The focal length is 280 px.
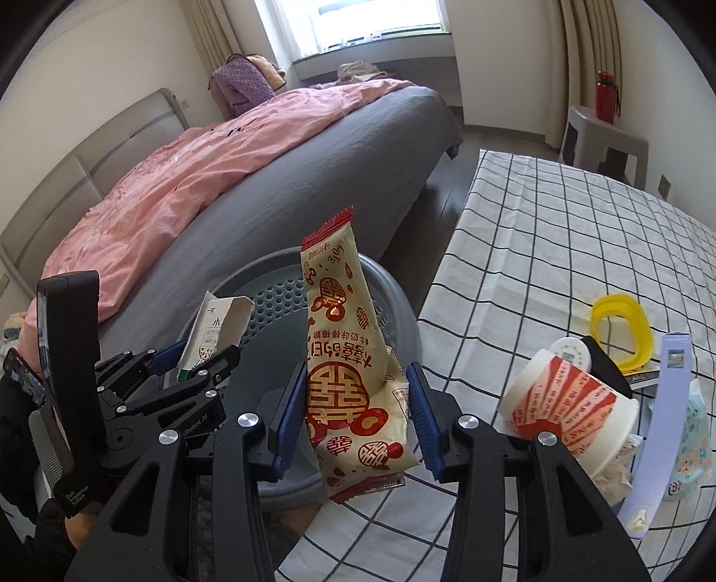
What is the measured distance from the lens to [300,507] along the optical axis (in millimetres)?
144

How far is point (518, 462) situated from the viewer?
59mm

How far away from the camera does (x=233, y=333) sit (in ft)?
0.687

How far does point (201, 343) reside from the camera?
0.193 m

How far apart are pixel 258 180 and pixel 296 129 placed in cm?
19.6

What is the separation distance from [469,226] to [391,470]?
0.266m

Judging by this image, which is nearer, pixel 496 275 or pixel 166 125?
pixel 496 275

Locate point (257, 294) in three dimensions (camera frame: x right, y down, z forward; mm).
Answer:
(-127, -6, 332)

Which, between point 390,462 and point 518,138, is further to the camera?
point 518,138

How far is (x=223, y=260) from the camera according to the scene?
0.345 meters

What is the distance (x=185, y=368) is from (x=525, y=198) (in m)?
0.430

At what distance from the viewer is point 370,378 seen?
0.334ft

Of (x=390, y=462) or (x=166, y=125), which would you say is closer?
(x=390, y=462)

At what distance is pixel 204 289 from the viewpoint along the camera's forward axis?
32.5cm

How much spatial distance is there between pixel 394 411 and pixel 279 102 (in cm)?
127.2

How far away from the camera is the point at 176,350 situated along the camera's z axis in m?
0.188

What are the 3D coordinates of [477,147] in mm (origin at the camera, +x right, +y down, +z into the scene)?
(739, -946, 1403)

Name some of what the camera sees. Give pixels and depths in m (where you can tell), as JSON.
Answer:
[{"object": "pale purple box", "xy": [662, 430]}, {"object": "tissue pack", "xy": [693, 430]}, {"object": "yellow ring", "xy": [620, 326]}, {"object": "basket", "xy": [268, 300], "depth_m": 0.344}, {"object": "checked tablecloth", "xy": [559, 233], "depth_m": 0.257}]
